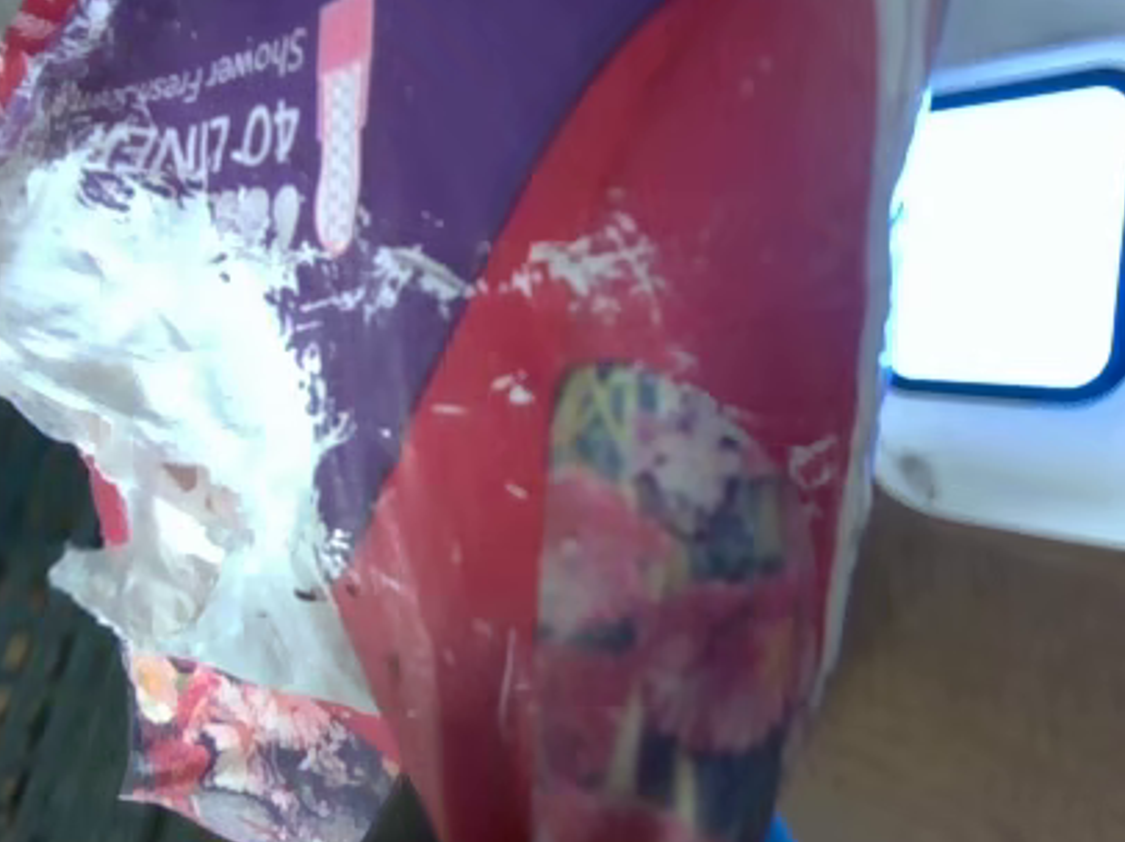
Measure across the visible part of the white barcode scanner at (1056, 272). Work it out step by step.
Real span: about 13.9 cm
Edge pixels: (1018, 531), (1090, 46)
Span in the image = sqrt((1090 - 1018)^2 + (531 - 46)^2) = 490 px
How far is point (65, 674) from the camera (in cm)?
48.8
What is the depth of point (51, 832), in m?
0.487
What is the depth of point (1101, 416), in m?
0.219
